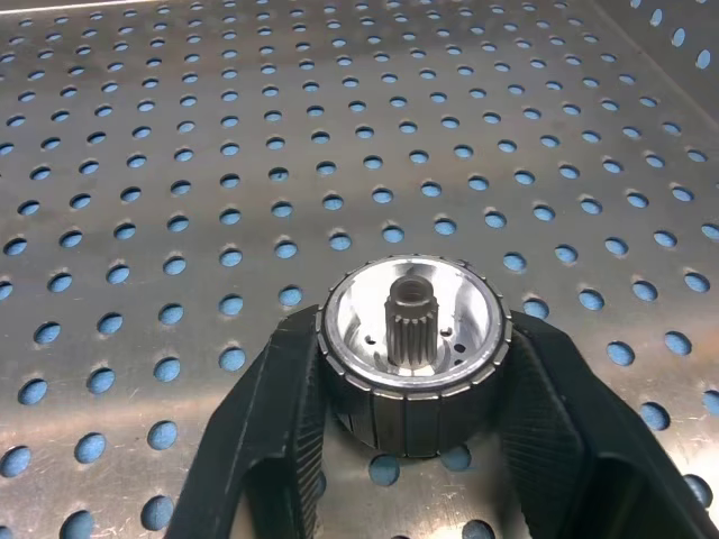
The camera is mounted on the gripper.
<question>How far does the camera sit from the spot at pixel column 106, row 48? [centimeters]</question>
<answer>The depth is 20.2 cm.</answer>
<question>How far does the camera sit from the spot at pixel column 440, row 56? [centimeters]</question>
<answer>The depth is 19.3 cm.</answer>
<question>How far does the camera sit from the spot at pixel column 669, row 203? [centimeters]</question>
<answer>The depth is 14.1 cm.</answer>
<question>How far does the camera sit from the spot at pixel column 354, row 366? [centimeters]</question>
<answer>The depth is 7.9 cm.</answer>
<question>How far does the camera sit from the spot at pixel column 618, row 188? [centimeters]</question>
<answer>The depth is 14.5 cm.</answer>
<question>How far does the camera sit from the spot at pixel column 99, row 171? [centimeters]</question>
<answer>The depth is 15.5 cm.</answer>
